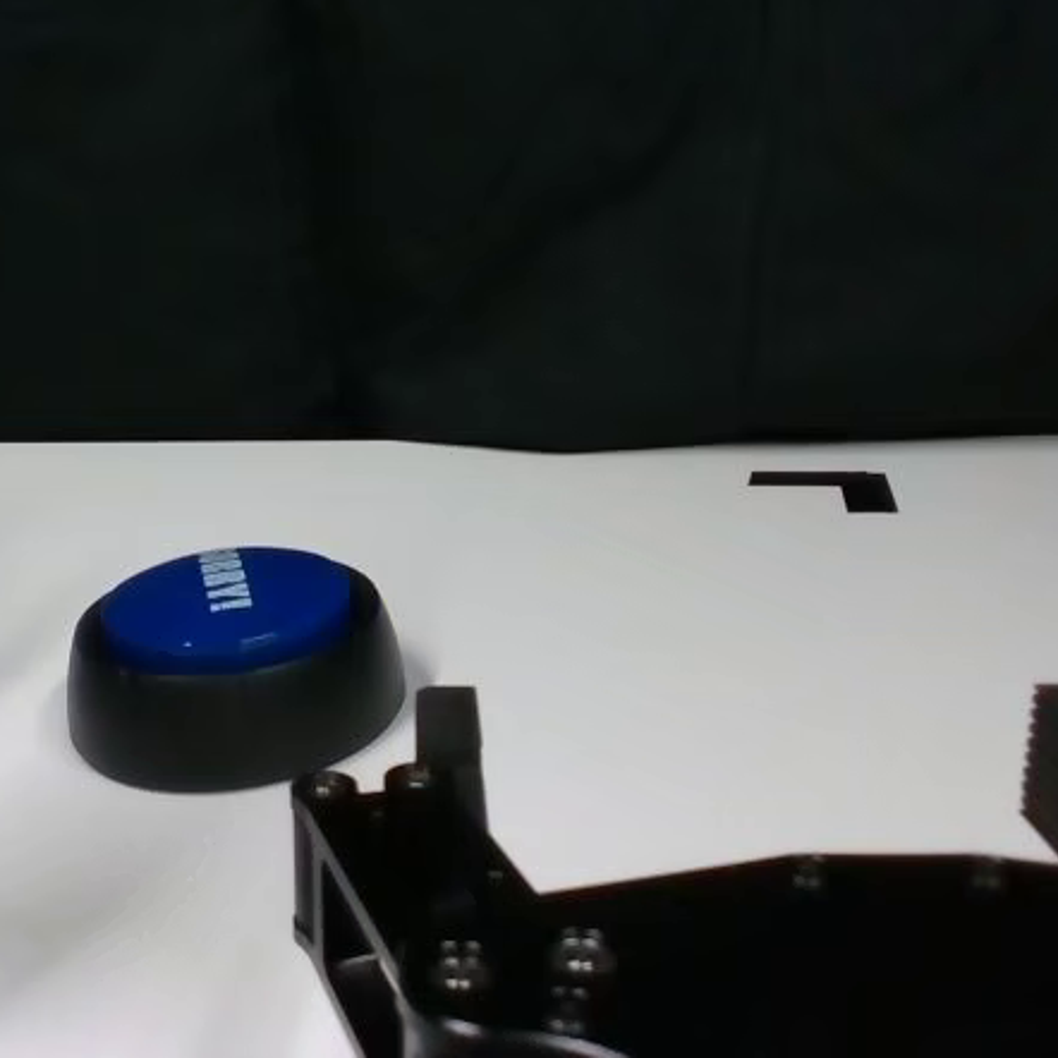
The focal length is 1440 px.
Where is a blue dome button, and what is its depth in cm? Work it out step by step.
Pixel: (240, 609)
Edge pixels: (101, 611), (350, 611)
Apparent size = 350 - 101 = 249 px
True size ≈ 6.4 cm
Depth = focal length · true size / apparent size = 1440 · 6.4 / 249 = 37.0 cm
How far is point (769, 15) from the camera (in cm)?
49.4
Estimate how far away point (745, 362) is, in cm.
54.2
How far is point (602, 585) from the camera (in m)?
0.447
